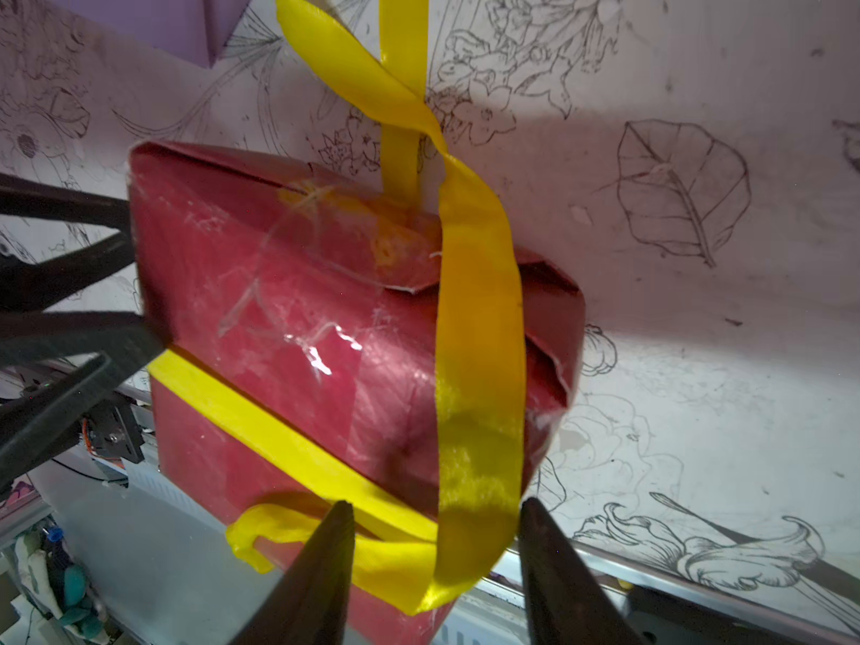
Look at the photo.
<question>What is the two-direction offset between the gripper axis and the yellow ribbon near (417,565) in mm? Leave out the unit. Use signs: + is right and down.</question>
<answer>(-6, 16)</answer>
